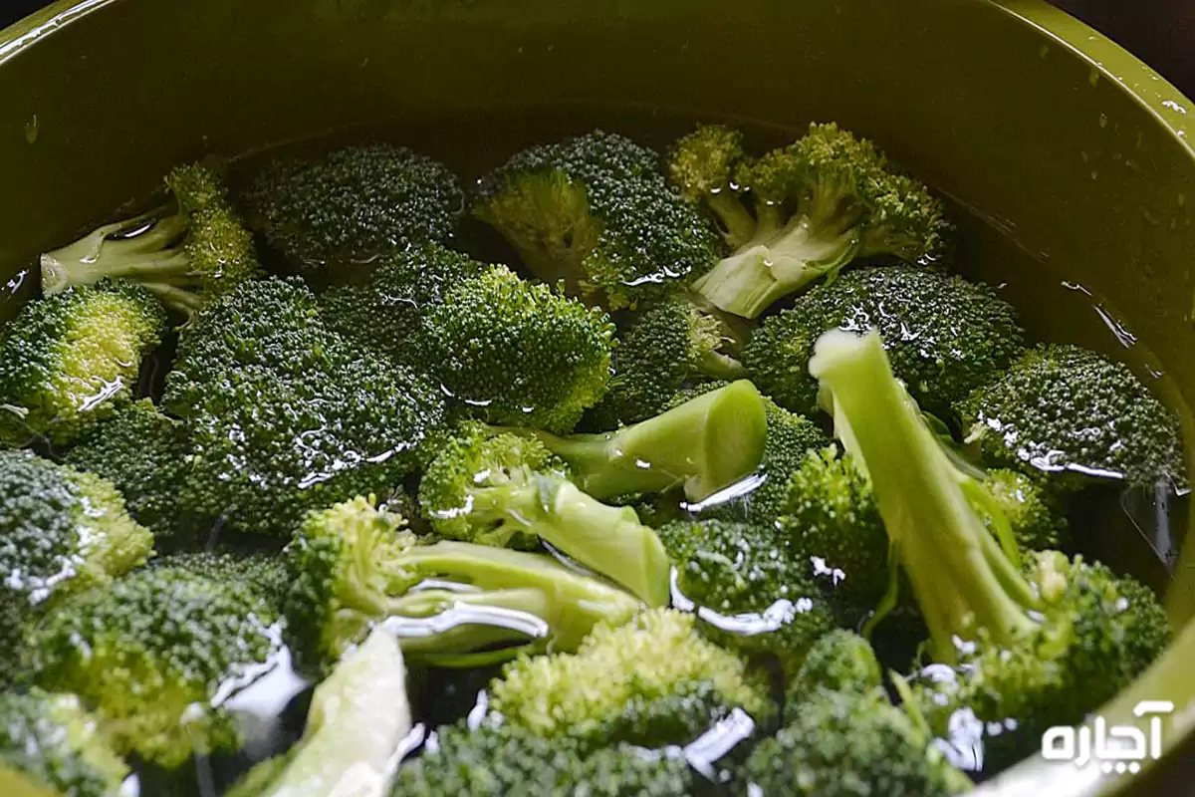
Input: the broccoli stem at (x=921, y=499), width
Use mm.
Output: Looks like 18 millimeters.
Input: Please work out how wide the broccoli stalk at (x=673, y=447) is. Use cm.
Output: 1.9 centimeters, roughly.
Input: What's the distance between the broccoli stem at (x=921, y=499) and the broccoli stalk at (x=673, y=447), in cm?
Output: That's roughly 5.7 centimeters.
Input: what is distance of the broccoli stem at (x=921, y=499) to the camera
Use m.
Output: The broccoli stem at (x=921, y=499) sits about 0.317 meters away.
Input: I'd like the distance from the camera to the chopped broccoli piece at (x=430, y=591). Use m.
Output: Somewhere near 0.324 meters.
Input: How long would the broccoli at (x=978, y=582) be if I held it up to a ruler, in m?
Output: Somewhere around 0.086 meters.
